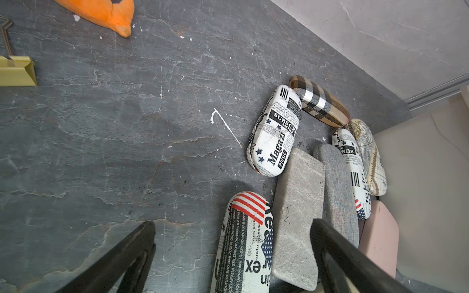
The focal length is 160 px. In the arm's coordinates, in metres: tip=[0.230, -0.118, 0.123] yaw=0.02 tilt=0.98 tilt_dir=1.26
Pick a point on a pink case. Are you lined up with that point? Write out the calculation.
Pink case: pixel (380, 232)
Going straight down, the gripper lands at: (191, 226)
Error right in the picture ≈ 0.315 m
Error up in the picture ≈ -0.012 m
Picture right, in the arm's axes = (cos(yaw), sin(yaw)) = (cos(0.02), sin(0.02)) = (1.000, 0.020)
Picture up, in the arm's axes = (-sin(yaw), cos(yaw)) = (-0.020, 1.000)
Move = error right × picture right + error up × picture up = 0.315 × (1.000, 0.020) + (-0.012) × (-0.020, 1.000) = (0.315, -0.006) m
Target = tip + move = (0.230, -0.118) + (0.315, -0.006) = (0.545, -0.124) m
Length of the move = √(0.315² + (-0.006)²) = 0.315 m
Lined up (within 0.02 m)? 0.315 ≥ 0.02, so no
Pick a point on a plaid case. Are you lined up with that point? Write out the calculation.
Plaid case: pixel (320, 104)
Going straight down, the gripper lands at: (191, 226)
Error right in the picture ≈ 0.218 m
Error up in the picture ≈ 0.198 m
Picture right, in the arm's axes = (cos(yaw), sin(yaw)) = (cos(0.02), sin(0.02)) = (1.000, 0.020)
Picture up, in the arm's axes = (-sin(yaw), cos(yaw)) = (-0.020, 1.000)
Move = error right × picture right + error up × picture up = 0.218 × (1.000, 0.020) + 0.198 × (-0.020, 1.000) = (0.214, 0.202) m
Target = tip + move = (0.230, -0.118) + (0.214, 0.202) = (0.444, 0.084) m
Length of the move = √(0.214² + 0.202²) = 0.294 m
Lined up (within 0.02 m)? 0.294 ≥ 0.02, so no
